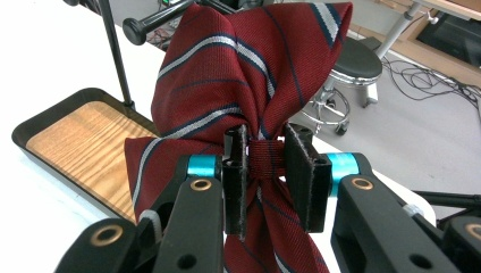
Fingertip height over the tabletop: 16.6 cm.
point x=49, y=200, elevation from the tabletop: 0.0 cm.
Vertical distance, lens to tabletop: 25.4 cm.
